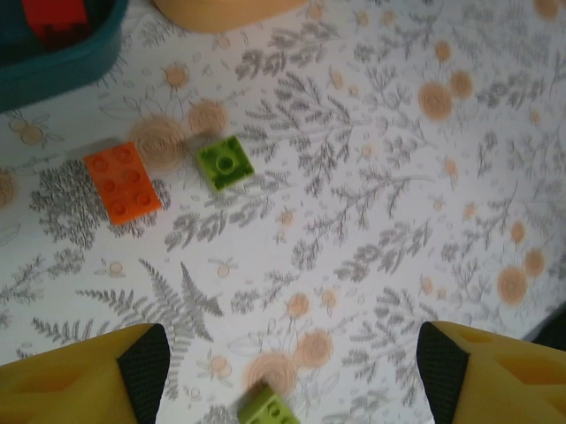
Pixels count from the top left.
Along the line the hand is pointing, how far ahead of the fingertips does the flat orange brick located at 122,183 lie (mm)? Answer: 138 mm in the pointing direction.
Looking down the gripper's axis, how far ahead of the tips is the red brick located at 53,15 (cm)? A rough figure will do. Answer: Something like 16 cm.
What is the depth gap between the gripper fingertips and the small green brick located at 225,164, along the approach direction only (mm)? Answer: Still 164 mm.
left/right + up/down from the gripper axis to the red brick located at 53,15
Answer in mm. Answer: Aligning the claw with the red brick located at 53,15 in the end effector's frame takes 140 mm left and 89 mm up.
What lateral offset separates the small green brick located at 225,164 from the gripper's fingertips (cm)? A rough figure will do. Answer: For the small green brick located at 225,164: 5 cm left.
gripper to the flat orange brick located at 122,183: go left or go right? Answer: Looks like left.
